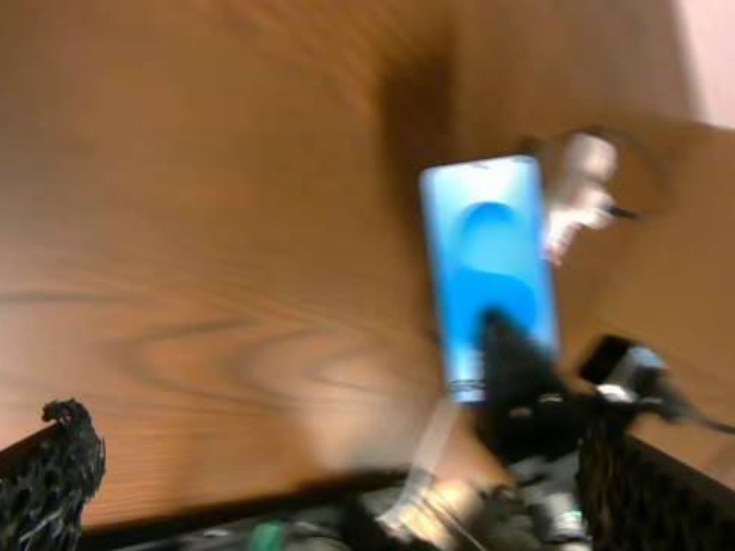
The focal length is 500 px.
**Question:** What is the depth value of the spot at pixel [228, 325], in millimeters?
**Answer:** Approx. 387 mm

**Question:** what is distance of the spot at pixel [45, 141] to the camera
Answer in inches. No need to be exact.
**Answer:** Approx. 10 in

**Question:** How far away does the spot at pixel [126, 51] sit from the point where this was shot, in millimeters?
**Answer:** Approx. 256 mm

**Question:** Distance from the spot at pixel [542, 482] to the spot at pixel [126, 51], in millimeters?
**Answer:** Approx. 338 mm

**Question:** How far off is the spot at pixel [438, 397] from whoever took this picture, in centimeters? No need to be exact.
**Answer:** Approx. 71 cm

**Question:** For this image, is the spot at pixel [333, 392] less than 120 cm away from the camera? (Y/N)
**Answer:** Y

